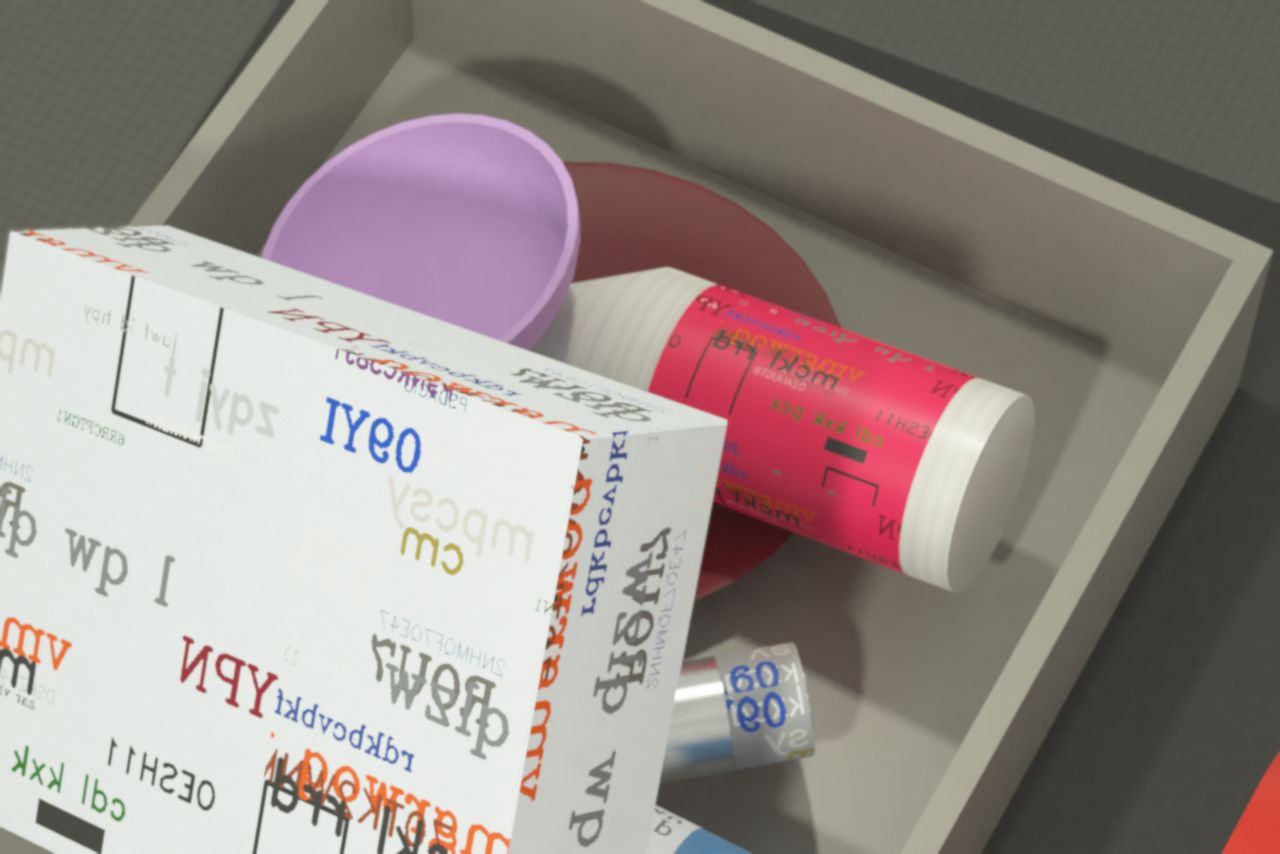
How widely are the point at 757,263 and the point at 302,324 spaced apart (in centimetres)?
26.2

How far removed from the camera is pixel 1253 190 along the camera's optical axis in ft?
7.720

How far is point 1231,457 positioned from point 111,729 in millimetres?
374

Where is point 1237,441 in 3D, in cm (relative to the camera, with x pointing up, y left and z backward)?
(-0.4, -18.4, -121.3)

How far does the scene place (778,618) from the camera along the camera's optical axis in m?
1.176

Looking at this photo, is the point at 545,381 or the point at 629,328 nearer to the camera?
the point at 545,381

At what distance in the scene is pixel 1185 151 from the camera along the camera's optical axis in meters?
2.368

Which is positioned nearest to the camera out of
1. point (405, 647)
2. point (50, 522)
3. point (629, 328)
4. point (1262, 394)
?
point (405, 647)

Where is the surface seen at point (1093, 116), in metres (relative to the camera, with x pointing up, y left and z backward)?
(0.188, -0.274, -2.381)

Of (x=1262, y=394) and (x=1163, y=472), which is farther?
(x=1262, y=394)

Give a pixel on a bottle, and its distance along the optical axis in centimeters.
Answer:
(815, 419), 112.0 centimeters

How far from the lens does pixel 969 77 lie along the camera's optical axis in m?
2.395

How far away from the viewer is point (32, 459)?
3.414 feet

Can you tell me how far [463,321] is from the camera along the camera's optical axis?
1163 millimetres

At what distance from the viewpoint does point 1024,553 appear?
1.188 meters

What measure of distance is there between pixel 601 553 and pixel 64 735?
0.588ft

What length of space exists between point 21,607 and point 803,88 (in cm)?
30.4

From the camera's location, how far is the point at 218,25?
241.1 centimetres
